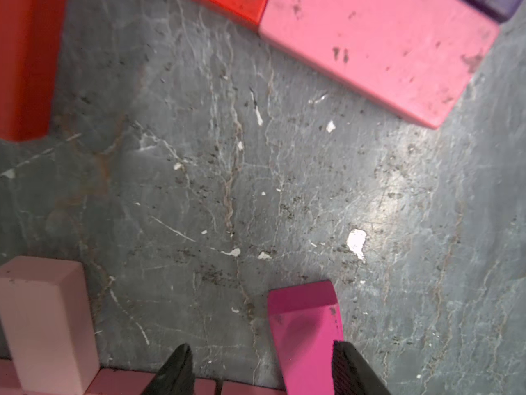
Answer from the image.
<question>Check whether the magenta block at pixel (301, 337) sits less than 1.3 inches away from the jaw tips.
[A] Yes [B] No</question>
<answer>A</answer>
